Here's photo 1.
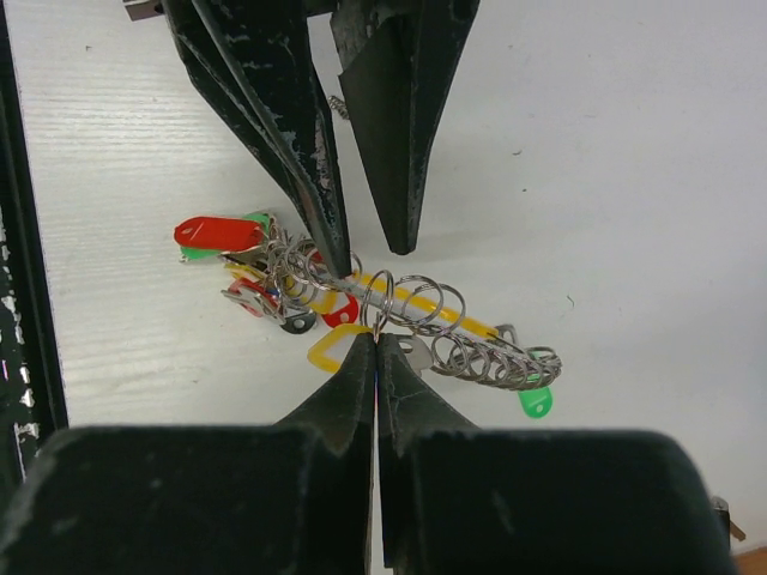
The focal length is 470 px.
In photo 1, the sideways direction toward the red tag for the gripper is left.
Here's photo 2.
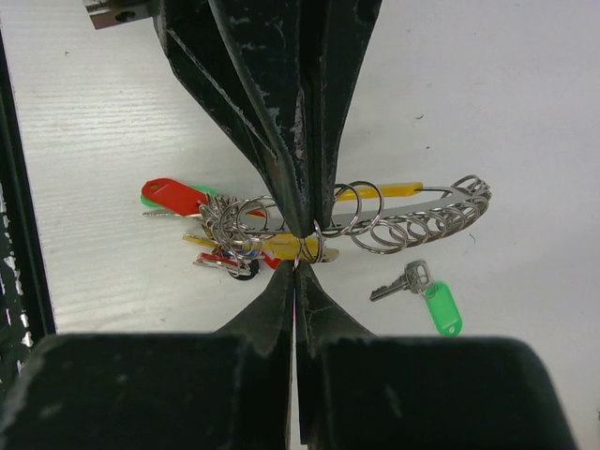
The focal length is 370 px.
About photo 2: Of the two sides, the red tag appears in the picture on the left.
